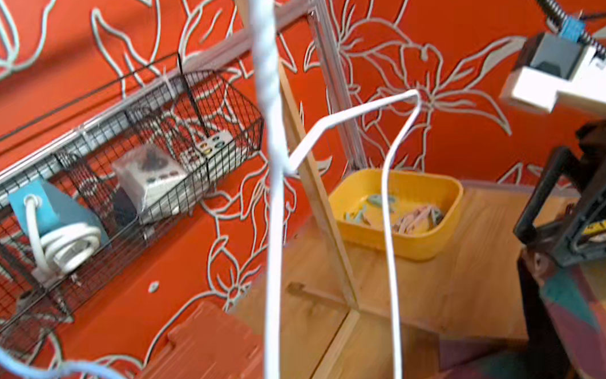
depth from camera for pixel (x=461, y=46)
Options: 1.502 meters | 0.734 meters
0.734 meters

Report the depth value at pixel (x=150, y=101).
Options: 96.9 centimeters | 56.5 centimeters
56.5 centimeters

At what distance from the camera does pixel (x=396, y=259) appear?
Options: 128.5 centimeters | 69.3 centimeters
69.3 centimeters

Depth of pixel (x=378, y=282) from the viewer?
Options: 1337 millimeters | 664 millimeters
664 millimeters

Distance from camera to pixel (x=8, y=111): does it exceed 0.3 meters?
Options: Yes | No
Yes

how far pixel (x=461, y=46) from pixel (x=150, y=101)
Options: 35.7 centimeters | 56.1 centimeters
56.1 centimeters

